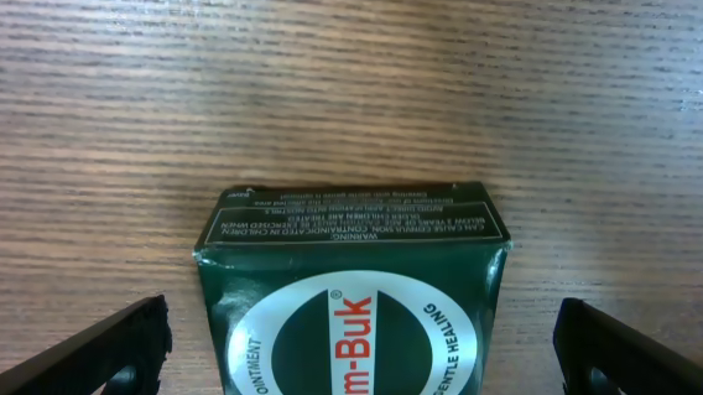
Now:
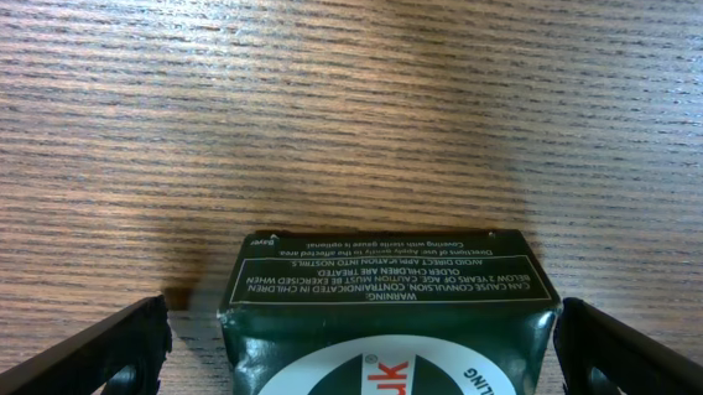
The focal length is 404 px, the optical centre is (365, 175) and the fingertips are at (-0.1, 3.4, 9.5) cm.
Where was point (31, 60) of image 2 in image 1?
[15, 21]
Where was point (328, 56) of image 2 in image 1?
[294, 15]
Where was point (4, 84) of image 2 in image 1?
out of view
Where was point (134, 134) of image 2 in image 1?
[115, 93]
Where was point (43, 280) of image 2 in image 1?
[36, 237]
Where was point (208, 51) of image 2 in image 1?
[181, 11]
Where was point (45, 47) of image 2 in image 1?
[27, 9]
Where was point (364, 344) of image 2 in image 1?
[329, 280]
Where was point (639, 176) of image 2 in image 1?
[593, 130]
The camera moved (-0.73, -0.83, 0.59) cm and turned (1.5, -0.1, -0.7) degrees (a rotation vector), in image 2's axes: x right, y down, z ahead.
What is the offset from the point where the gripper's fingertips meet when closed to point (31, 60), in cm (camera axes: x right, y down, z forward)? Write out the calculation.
Match in image 1: (15, 21)
Lens distortion: small
Without the rotation = (15, 21) rotated by (-1.5, 0.1, 0.7) degrees = (21, 29)
Disparity in y = 29 - 60 = -31 px
Pixels from centre = 29 - 175 = -146 px
Depth = (focal length × move down - pixels from centre × move ahead) / disparity = (404 × (-0.83) - (-146) × 0.59) / (-31) = (-335.32 - (-86.14)) / (-31) = -249.18 / (-31) = 8.0 cm
Right of the camera = (x - centre x) × depth / focal length = (31 - 365) × 8.0 / 404 = -6.6 cm
Down from the camera = (y - centre y) × depth / focal length = (60 - 175) × 8.0 / 404 = -2.3 cm
Offset = (right, down, depth) - fingertips = (-6.6, -2.3, 8.0) - (-0.1, 3.4, 9.5) = (-6.5, -5.7, -1.5) cm
Between the fingers? no
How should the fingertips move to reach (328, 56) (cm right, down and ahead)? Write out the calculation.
Match in image 1: (294, 15)
Lens distortion: small
Without the rotation = (294, 15) rotated by (-1.5, 0.1, 0.7) degrees = (297, 26)
Disparity in x = 297 - 328 = -31 px
Pixels from centre = 297 - 365 = -68 px
Depth = (focal length × move right - pixels from centre × move ahead) / disparity = (404 × (-0.73) - (-68) × 0.59) / (-31) = (-294.92 - (-40.12)) / (-31) = -254.8 / (-31) = 8.2 cm
Right of the camera = (x - centre x) × depth / focal length = (328 - 365) × 8.2 / 404 = -0.8 cm
Down from the camera = (y - centre y) × depth / focal length = (56 - 175) × 8.2 / 404 = -2.4 cm
Offset = (right, down, depth) - fingertips = (-0.8, -2.4, 8.2) - (-0.1, 3.4, 9.5) = (-0.7, -5.8, -1.3) cm
Between the fingers? no
